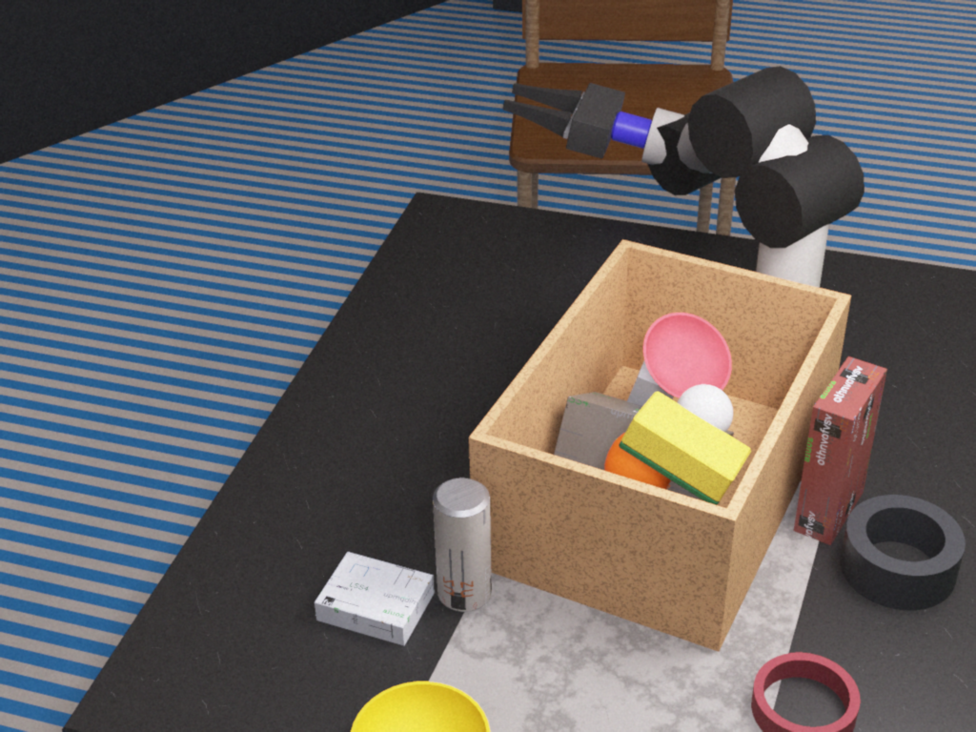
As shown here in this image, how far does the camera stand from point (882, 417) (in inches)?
63.30

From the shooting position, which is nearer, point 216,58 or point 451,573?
point 451,573

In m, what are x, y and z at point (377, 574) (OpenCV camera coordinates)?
(-0.108, 0.204, 1.390)

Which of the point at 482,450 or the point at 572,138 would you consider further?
the point at 572,138

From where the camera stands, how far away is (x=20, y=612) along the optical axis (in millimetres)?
2372

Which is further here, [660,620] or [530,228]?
[530,228]

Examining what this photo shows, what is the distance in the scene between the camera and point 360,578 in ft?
4.55

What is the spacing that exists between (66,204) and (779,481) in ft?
8.08

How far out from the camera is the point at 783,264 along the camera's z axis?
5.376 ft

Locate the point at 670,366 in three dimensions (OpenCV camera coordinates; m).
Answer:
(0.195, 0.001, 1.514)

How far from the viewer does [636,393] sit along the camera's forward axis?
60.09 inches

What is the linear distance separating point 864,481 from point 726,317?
9.22 inches

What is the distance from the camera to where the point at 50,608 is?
2.38 m

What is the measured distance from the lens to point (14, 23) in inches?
135.44

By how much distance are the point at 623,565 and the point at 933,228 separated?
2.20 metres

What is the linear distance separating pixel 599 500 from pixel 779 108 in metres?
0.55

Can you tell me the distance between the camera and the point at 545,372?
1.44 meters
